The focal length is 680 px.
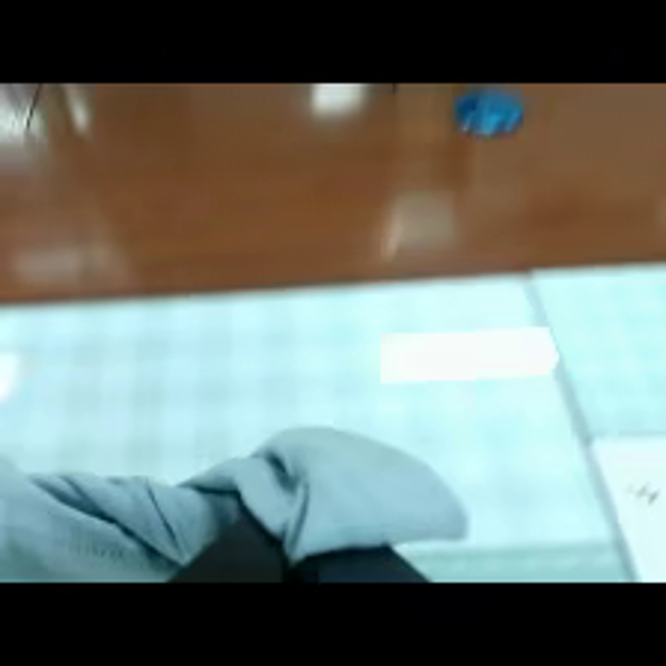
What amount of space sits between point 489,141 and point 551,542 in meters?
0.461

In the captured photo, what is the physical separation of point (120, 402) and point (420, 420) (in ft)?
0.775

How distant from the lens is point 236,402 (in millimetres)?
537

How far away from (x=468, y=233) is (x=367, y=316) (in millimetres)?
150

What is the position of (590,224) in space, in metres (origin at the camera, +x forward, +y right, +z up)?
(0.648, 0.285, 0.138)

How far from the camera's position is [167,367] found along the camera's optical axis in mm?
564

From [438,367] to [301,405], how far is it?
115mm

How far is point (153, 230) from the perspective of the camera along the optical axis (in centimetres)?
68.7

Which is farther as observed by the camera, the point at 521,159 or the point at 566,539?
the point at 521,159

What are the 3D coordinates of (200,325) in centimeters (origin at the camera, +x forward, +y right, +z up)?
(59.1, -7.7, 3.9)

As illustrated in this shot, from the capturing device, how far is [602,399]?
519 mm

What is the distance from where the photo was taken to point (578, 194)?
67.5cm

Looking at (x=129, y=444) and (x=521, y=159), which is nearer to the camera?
(x=129, y=444)

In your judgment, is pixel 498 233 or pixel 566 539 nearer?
pixel 566 539

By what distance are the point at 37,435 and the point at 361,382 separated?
256 mm

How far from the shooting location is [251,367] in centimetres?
55.9

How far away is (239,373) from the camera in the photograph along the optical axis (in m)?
0.555

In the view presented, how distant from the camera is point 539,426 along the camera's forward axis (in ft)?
1.665

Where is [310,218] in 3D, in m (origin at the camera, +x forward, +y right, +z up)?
(0.681, 0.022, 0.152)

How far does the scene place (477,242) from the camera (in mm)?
644

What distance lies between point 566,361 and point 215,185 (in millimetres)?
398
